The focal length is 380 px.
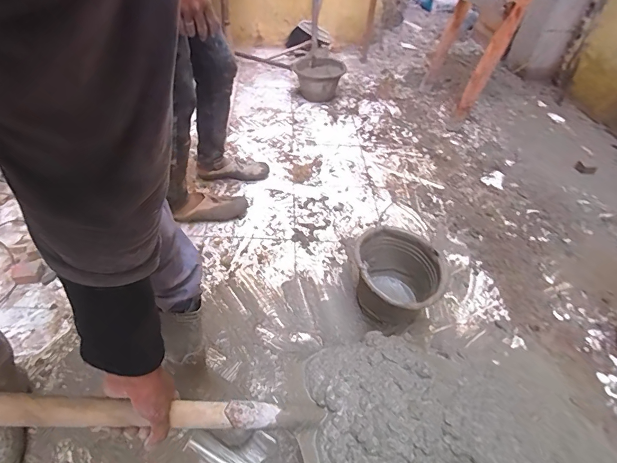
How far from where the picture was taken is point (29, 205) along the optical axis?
0.847ft

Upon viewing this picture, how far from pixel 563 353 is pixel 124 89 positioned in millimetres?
1154

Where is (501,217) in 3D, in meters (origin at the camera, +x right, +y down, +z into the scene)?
(0.645, -0.046, 1.375)

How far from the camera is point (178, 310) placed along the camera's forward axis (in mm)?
621

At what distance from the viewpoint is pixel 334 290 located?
1.114m

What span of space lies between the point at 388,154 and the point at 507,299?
29.54 inches

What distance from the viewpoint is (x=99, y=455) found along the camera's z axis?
2.433 ft

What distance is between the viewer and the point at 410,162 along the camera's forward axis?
158.8 cm

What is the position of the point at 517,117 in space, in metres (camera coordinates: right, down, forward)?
(0.980, -0.543, 1.937)

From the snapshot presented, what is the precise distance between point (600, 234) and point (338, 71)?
4.071 feet

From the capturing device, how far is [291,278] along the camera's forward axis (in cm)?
113.1

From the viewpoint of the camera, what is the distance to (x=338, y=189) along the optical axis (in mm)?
1444

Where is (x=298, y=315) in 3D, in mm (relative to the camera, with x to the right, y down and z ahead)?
(-31, 226, 1037)

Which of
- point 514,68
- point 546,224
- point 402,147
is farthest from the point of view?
point 514,68

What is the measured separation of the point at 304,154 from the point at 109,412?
1289 mm

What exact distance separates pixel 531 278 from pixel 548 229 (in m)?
0.250

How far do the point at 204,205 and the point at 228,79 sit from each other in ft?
1.317

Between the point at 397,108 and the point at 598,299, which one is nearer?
the point at 598,299

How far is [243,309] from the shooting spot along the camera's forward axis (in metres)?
1.033

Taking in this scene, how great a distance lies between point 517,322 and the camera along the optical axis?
107.2cm

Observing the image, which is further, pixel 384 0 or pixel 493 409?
pixel 384 0

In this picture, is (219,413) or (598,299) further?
(598,299)

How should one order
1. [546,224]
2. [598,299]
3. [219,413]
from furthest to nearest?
[546,224] → [598,299] → [219,413]
